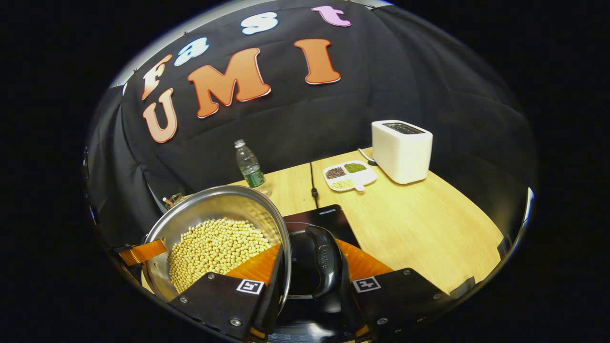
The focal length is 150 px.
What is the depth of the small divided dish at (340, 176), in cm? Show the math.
Real size ≈ 17.3 cm
Edge pixels: (323, 176), (376, 175)
Size in pixels = sqrt((376 - 323)^2 + (176 - 175)^2) = 53 px
Distance = focal length * real size / size in pixels = 150 * 17.3 / 53 = 49.0 cm
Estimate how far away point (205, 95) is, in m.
0.49
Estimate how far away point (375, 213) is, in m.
0.32
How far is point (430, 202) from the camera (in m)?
0.28
